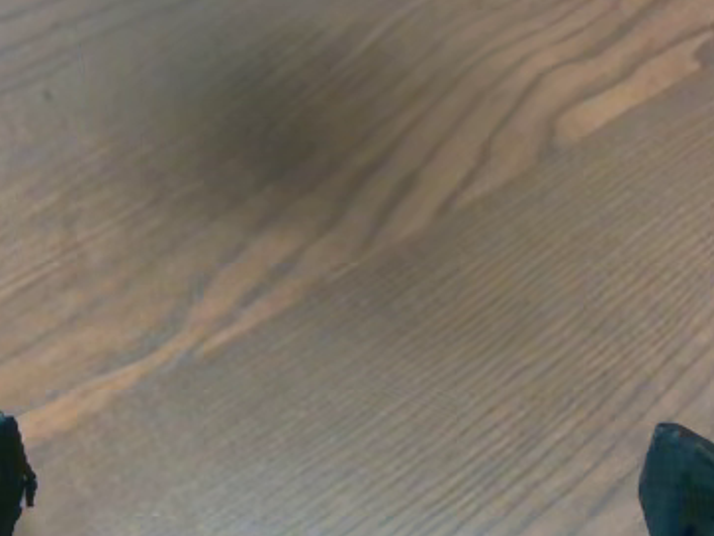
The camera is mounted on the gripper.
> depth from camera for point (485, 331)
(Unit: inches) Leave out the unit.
13.0
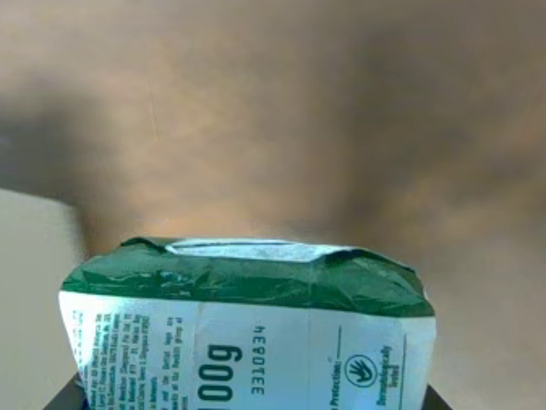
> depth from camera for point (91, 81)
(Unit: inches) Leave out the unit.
10.9
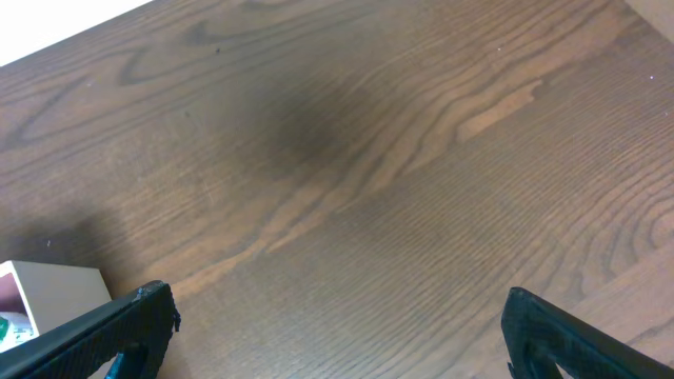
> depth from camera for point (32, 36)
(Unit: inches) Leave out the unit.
15.4
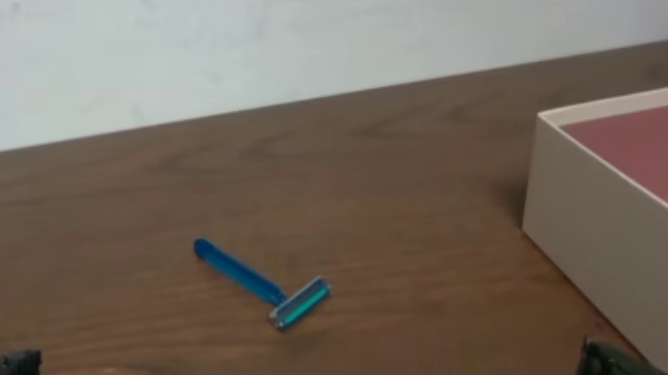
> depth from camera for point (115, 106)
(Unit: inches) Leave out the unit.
22.5
